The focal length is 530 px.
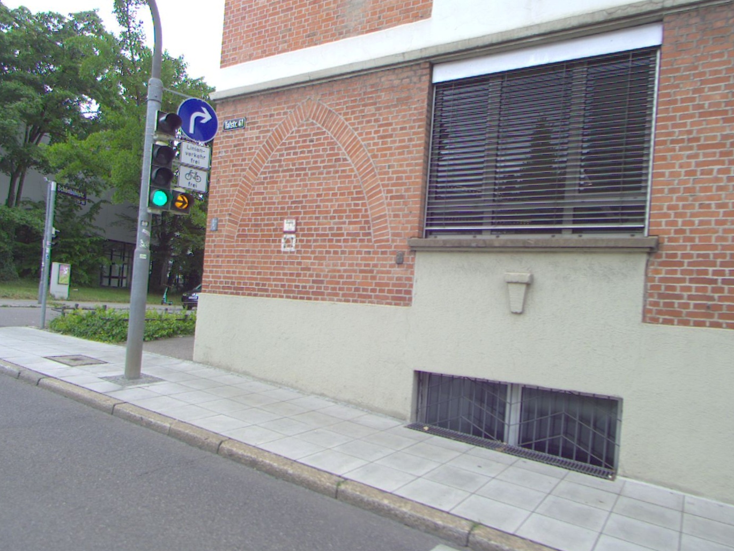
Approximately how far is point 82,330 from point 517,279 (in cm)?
859

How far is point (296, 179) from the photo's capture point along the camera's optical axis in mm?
7778

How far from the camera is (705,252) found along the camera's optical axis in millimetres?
4943

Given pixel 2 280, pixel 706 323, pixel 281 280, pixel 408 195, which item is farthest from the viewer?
pixel 2 280

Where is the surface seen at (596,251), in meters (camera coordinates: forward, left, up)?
(5.39, -2.36, 0.24)

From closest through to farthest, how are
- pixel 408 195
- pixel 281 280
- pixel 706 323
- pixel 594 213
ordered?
pixel 706 323, pixel 594 213, pixel 408 195, pixel 281 280

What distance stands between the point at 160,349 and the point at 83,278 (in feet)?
99.7

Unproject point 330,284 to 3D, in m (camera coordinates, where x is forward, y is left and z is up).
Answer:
(7.30, 0.51, -0.11)

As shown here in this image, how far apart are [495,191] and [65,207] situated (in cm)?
3822

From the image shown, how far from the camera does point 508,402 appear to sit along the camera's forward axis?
6621mm

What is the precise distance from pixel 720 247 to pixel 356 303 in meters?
4.10

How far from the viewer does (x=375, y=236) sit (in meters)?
6.97

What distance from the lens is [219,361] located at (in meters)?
8.28

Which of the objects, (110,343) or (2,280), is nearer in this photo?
(110,343)

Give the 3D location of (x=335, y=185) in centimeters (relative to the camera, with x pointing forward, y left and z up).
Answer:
(739, 43, 119)

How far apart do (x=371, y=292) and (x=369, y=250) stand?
52 centimetres

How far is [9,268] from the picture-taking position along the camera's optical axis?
1185 inches

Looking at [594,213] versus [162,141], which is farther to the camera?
[162,141]

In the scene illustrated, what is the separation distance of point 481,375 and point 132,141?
10.6 metres

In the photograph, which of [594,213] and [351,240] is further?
[351,240]

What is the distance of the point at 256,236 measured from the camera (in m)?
8.14

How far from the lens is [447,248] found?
6.30m

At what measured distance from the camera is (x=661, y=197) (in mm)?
5190
